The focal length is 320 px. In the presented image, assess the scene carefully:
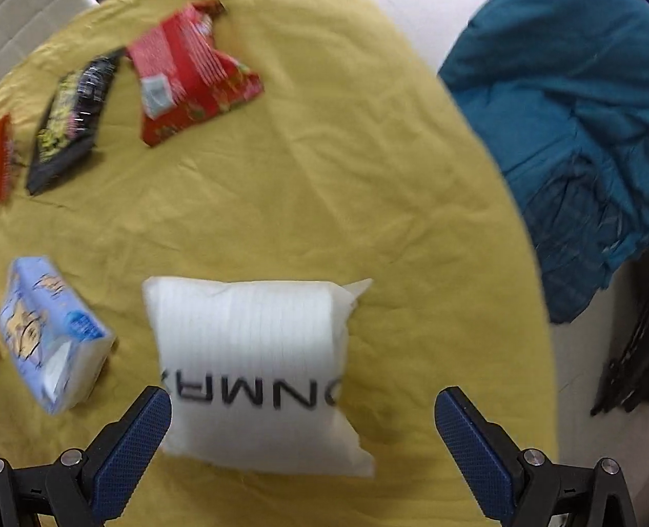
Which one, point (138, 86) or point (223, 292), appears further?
point (138, 86)

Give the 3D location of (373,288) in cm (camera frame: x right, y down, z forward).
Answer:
(2.6, 1.3, 16.8)

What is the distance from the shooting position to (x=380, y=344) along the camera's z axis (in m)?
0.167

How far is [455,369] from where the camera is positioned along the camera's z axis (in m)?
0.168

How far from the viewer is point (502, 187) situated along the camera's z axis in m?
0.177

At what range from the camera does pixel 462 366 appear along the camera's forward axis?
169 millimetres

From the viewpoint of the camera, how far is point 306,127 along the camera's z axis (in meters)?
0.173

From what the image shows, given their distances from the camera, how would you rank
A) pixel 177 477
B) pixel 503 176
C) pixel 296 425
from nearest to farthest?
pixel 296 425
pixel 177 477
pixel 503 176

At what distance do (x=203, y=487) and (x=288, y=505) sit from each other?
0.187 feet

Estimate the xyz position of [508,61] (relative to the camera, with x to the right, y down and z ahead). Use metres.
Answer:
(0.317, -0.354, 0.394)

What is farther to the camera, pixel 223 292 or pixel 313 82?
pixel 313 82

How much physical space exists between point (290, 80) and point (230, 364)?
0.545ft

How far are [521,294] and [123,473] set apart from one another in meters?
0.221

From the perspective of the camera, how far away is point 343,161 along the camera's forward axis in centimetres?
17.2

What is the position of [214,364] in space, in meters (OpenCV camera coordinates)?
(-0.045, 0.041, 0.120)

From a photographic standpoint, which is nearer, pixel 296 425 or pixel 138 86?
pixel 296 425

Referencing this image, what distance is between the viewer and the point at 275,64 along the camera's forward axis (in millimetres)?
175

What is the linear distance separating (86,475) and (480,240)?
210 millimetres

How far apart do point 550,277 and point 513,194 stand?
7.61 inches

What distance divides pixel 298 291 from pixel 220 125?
0.379ft

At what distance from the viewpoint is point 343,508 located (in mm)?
162

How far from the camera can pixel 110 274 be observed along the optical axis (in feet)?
0.543

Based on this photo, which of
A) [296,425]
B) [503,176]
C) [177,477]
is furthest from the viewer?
[503,176]
